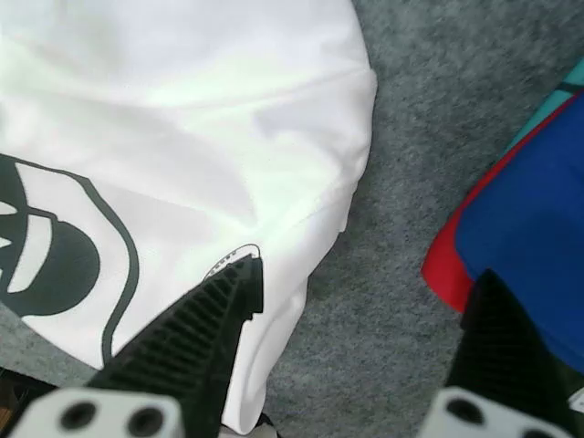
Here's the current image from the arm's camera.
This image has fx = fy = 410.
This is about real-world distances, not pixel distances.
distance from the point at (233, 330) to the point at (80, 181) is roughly 11.9 cm
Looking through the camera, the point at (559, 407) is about 7.4 cm away.
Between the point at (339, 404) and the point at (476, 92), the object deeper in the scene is the point at (339, 404).
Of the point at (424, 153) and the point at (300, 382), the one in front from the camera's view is the point at (424, 153).
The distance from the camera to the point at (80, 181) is 18.4 cm.
